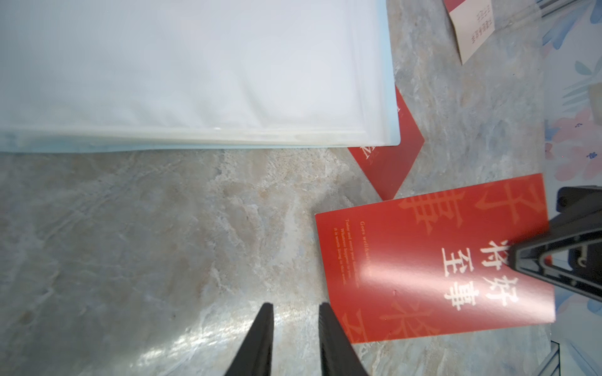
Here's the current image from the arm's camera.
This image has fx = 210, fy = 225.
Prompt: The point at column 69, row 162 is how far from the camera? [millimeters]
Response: In this image, the depth of the point at column 69, row 162 is roughly 93 mm.

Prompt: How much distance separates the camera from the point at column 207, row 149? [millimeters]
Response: The z-distance from the camera to the point at column 207, row 149 is 121 mm.

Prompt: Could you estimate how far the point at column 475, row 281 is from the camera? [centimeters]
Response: Along the camera's viewing axis, the point at column 475, row 281 is 14.4 cm out.

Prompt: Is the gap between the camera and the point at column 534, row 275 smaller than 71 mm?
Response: no

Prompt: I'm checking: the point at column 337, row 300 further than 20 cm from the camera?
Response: no

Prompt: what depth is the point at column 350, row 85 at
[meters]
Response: From the lens, the point at column 350, row 85 is about 0.169 m away.

